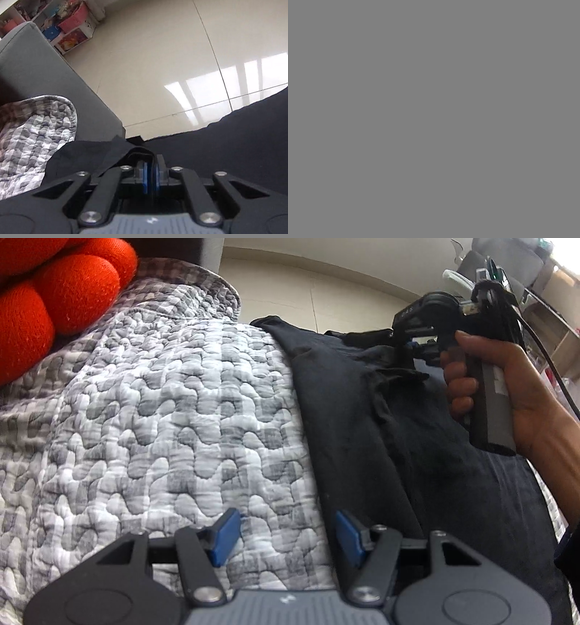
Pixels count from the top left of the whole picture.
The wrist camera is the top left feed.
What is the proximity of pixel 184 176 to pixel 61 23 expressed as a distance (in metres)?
1.764

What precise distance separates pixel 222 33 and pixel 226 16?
16.8cm

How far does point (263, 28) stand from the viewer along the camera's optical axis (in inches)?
31.14

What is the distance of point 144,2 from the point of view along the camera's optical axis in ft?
5.154

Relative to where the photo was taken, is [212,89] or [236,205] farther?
[212,89]

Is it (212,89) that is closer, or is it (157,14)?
(212,89)

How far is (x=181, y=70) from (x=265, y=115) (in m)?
0.773

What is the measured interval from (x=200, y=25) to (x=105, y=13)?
113.8cm

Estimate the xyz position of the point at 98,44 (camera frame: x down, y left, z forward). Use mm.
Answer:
(-565, 364, 1495)

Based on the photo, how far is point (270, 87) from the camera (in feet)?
2.063

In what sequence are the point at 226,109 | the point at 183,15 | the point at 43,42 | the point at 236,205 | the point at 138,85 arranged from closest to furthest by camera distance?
the point at 236,205 → the point at 43,42 → the point at 226,109 → the point at 138,85 → the point at 183,15

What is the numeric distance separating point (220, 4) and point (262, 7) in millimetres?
281

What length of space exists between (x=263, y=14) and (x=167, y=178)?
1128mm

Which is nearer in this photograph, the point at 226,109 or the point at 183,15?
the point at 226,109

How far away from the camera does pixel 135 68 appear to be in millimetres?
1080

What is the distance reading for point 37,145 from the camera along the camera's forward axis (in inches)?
14.81

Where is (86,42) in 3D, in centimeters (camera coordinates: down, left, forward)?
(-65.0, 50.8, 165.0)

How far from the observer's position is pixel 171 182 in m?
0.100

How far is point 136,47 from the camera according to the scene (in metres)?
1.194

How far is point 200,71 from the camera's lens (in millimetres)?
840

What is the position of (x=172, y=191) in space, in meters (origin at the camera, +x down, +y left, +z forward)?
(0.036, -0.013, 0.092)

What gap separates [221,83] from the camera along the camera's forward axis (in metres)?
0.754

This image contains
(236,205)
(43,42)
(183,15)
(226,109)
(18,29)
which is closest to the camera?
(236,205)
